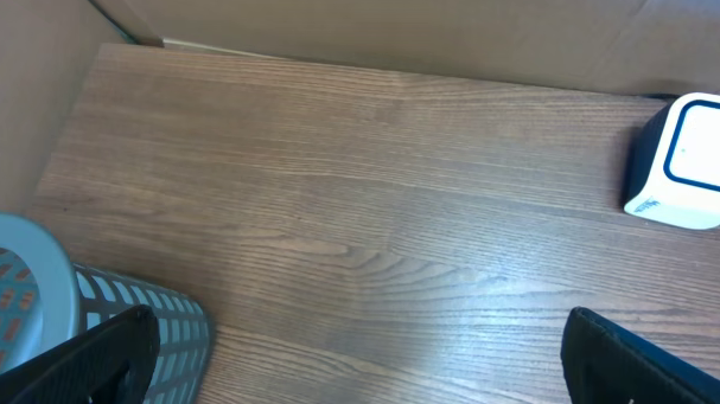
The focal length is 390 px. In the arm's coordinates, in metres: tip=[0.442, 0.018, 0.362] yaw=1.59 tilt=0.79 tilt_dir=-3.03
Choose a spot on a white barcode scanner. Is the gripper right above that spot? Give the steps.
White barcode scanner: pixel (680, 191)
Spot straight below the gripper: (385, 324)
Gap right in the image ≈ 0.305 m
Gap up in the image ≈ 0.129 m
Image right, in the arm's axes = (cos(yaw), sin(yaw)) = (cos(1.59), sin(1.59)) = (-0.019, 1.000)
Image up, in the arm's axes = (-sin(yaw), cos(yaw)) = (-1.000, -0.019)
Move = gap right × image right + gap up × image up = 0.305 × (-0.019, 1.000) + 0.129 × (-1.000, -0.019) = (-0.135, 0.303) m
Target = tip + move = (0.442, 0.018) + (-0.135, 0.303) = (0.307, 0.321) m
Distance to move = √((-0.135)² + 0.303²) = 0.332 m
Lined up (within 0.02 m)? 0.332 ≥ 0.02, so no
